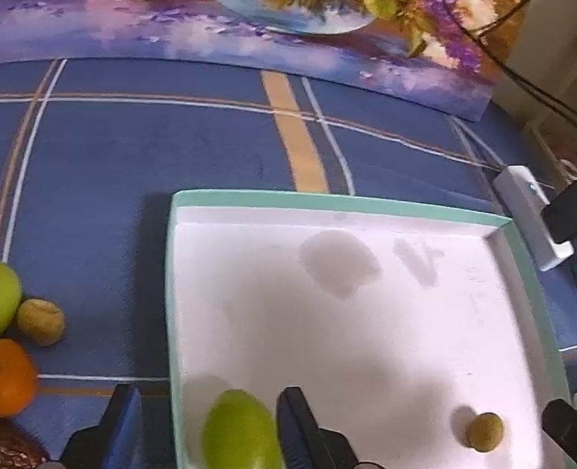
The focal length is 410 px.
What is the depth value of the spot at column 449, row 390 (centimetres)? I'd estimate 24 centimetres.
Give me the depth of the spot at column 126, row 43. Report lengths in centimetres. I'd estimate 32 centimetres.
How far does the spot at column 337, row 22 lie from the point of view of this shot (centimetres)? About 36 centimetres.
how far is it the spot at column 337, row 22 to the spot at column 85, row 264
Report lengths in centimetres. About 32 centimetres apart.
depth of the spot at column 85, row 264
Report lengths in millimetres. Approximately 211 millimetres.
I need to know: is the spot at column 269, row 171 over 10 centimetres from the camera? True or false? true
